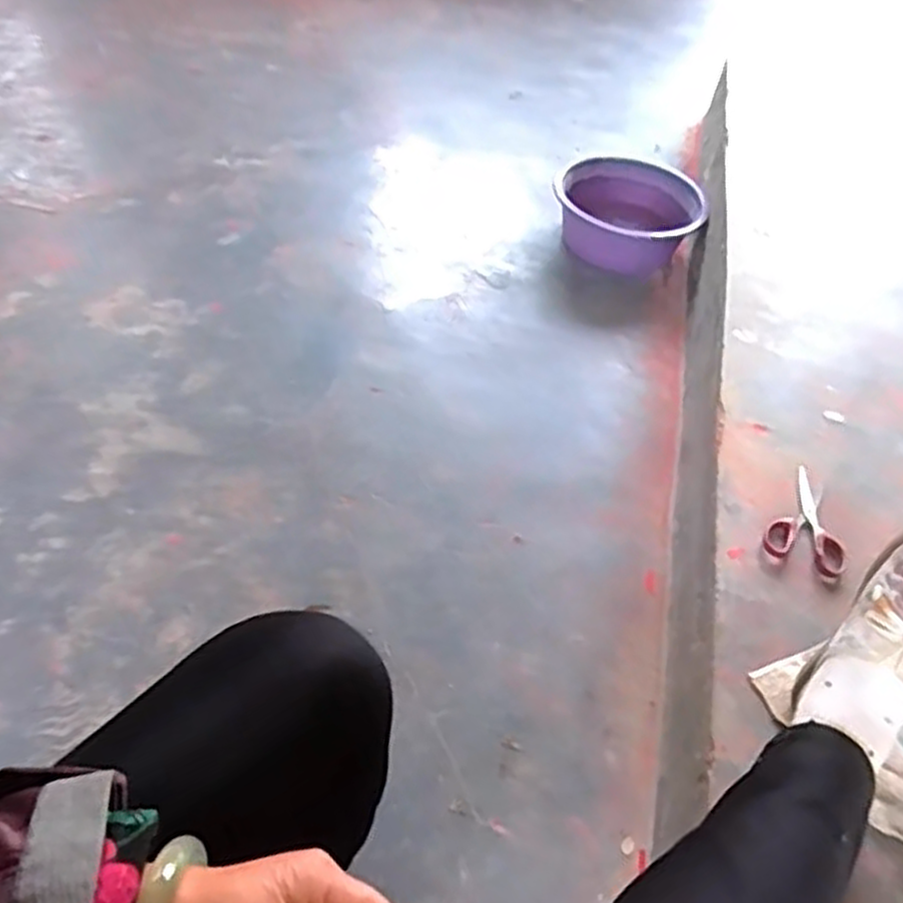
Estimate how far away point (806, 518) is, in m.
0.868
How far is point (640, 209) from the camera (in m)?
1.421
